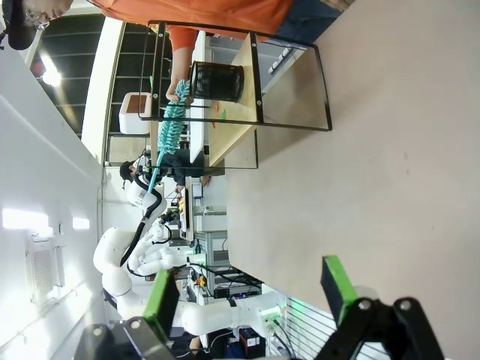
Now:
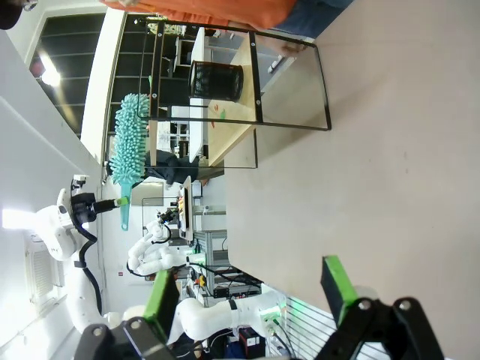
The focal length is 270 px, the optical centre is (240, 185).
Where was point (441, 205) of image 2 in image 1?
[441, 205]
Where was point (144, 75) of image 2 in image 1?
[145, 75]
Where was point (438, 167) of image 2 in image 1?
[438, 168]
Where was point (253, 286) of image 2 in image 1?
[253, 287]
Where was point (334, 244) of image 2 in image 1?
[334, 244]
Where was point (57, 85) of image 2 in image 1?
[58, 85]
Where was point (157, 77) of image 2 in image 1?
[158, 78]
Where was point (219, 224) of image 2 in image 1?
[219, 225]
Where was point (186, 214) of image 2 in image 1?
[186, 215]
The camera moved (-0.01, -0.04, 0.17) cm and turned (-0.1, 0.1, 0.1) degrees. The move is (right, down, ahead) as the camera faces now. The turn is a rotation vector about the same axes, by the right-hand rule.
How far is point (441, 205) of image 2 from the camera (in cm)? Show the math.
In image 1: (441, 205)
Lens distortion: too large to triangulate
Depth ≈ 28.1 cm
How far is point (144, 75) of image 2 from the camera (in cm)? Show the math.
In image 1: (145, 75)
Lens distortion: too large to triangulate
Depth ≈ 546.3 cm
